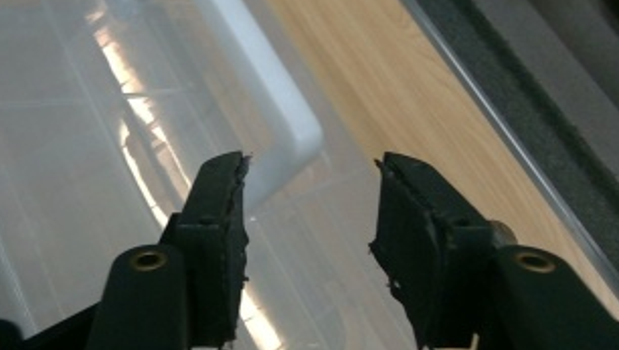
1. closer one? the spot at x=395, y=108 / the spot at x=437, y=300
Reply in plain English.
The closer one is the spot at x=437, y=300.
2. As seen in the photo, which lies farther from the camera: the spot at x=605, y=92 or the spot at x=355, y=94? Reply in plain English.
That's the spot at x=605, y=92.
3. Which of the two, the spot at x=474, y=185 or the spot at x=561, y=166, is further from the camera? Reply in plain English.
I'd go with the spot at x=561, y=166.
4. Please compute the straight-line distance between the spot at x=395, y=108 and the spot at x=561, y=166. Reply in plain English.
105.5 centimetres or so.
